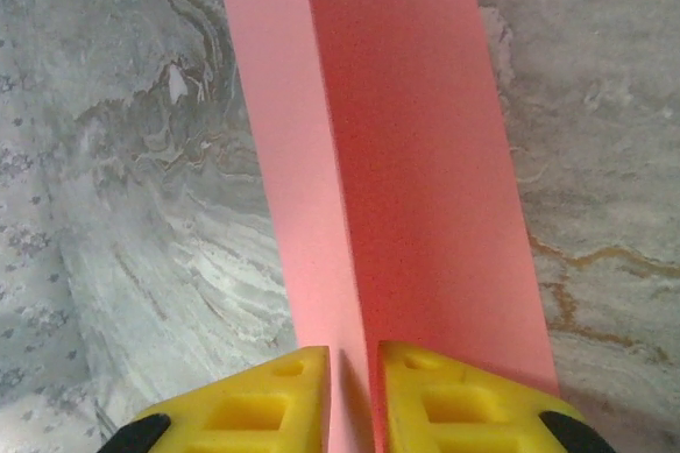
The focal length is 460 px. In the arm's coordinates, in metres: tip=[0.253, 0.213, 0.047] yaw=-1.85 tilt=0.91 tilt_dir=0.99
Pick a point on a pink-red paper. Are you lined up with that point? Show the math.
Pink-red paper: pixel (356, 26)
Where the gripper would land if lowered straight down: (354, 364)
Gap right in the image: about -0.024 m
Gap up in the image: about 0.071 m
Image right, in the arm's axes = (cos(yaw), sin(yaw)) = (cos(-1.85), sin(-1.85)) = (-0.276, -0.961)
Image up, in the arm's axes = (-sin(yaw), cos(yaw)) = (0.961, -0.276)
Move = gap right * image right + gap up * image up = -0.024 * (-0.276, -0.961) + 0.071 * (0.961, -0.276) = (0.075, 0.003) m
New position = tip + move = (0.253, 0.213) + (0.075, 0.003) = (0.328, 0.216) m
Length of the move = sqrt(0.075^2 + 0.003^2) = 0.075 m
Lined up (within 0.02 m)? 0.075 >= 0.02, so no
